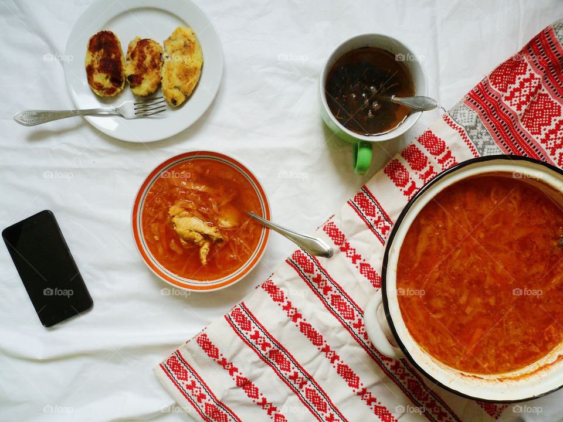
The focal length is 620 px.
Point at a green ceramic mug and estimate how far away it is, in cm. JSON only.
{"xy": [397, 132], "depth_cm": 76.9}
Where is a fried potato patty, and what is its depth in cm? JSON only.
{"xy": [181, 65], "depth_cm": 81.6}
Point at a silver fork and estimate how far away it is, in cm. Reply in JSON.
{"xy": [120, 109], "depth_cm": 82.6}
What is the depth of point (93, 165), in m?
0.85
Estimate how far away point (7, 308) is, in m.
0.85
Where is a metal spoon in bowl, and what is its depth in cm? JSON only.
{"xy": [298, 238], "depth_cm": 75.3}
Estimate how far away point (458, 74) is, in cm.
85.0
